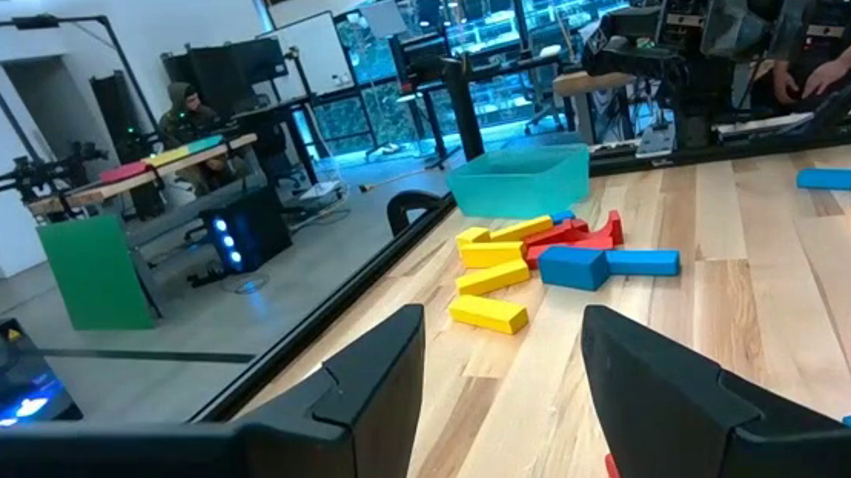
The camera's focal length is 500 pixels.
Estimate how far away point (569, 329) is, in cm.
42.0
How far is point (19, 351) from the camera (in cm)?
203.6
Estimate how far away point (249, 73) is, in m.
3.67
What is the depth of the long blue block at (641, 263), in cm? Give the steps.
Real span ≈ 6.2 cm
Endpoints: (609, 263), (679, 263)
Span in the image = 679 - 609 = 70 px
Depth = focal length × real span / span in the image = 500 × 6.2 / 70 = 44.3 cm
